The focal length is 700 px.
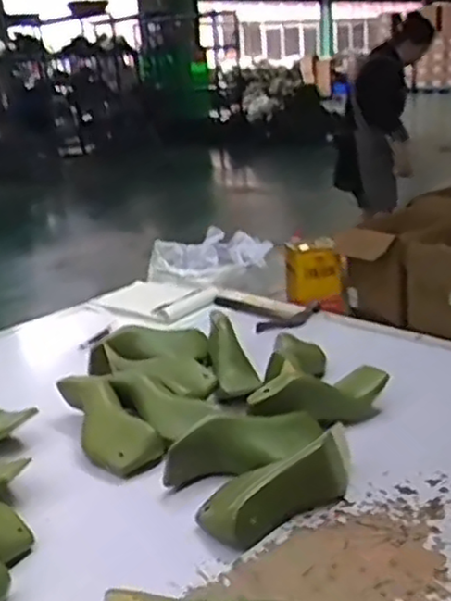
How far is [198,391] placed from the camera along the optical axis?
107.0 cm

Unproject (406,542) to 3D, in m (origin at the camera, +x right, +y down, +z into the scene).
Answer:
(0.194, 0.261, 0.764)

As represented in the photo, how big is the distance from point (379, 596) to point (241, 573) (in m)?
0.141

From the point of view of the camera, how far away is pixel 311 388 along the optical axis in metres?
0.955

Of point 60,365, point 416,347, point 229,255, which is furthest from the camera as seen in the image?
point 229,255

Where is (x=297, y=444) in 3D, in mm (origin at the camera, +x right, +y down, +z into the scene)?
(93, 187, 910)

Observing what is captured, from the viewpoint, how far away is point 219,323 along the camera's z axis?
1.183 meters

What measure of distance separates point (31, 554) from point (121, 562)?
0.361ft

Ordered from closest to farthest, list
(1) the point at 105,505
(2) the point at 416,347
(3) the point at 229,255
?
(1) the point at 105,505, (2) the point at 416,347, (3) the point at 229,255

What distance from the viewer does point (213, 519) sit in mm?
795

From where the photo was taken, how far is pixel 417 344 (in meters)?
1.194

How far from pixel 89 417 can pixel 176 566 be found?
0.324m

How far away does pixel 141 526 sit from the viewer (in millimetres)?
820

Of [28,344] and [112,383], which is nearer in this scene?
[112,383]

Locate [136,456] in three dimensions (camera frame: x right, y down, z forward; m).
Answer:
(-0.119, 0.208, 0.929)

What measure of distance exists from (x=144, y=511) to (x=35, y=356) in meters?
0.763

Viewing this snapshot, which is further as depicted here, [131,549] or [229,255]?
[229,255]

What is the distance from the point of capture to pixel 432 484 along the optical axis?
0.857 metres

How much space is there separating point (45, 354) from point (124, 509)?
0.741 metres

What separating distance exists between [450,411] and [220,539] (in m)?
0.512

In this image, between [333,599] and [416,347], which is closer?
[333,599]

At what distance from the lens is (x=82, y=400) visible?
3.480 ft

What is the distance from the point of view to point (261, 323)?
1.369 meters
